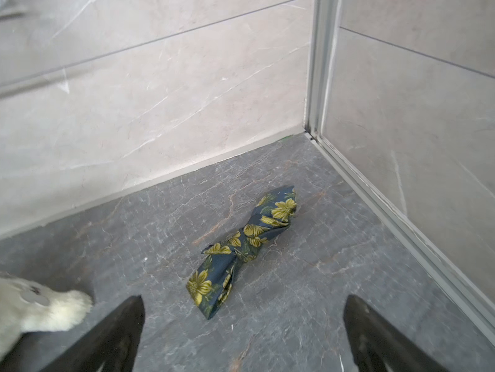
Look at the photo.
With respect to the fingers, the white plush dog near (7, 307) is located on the left.
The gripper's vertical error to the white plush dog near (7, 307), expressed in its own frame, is 5.0 in down.
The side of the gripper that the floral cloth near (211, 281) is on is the left.
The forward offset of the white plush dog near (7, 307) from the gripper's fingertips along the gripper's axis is 3.3 in.
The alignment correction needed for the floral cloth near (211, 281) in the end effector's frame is 1.9 in left and 5.3 in down.
